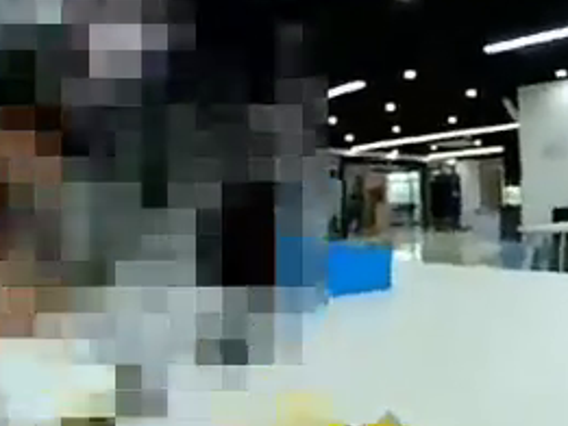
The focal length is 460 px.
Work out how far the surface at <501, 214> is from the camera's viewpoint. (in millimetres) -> 5296mm
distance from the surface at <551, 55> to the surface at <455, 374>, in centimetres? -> 503.6cm
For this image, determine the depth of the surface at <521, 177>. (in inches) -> 201.9in
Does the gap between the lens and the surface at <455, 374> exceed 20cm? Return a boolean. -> true
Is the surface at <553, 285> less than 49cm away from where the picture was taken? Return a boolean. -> false
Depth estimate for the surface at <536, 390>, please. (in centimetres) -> 37.4cm
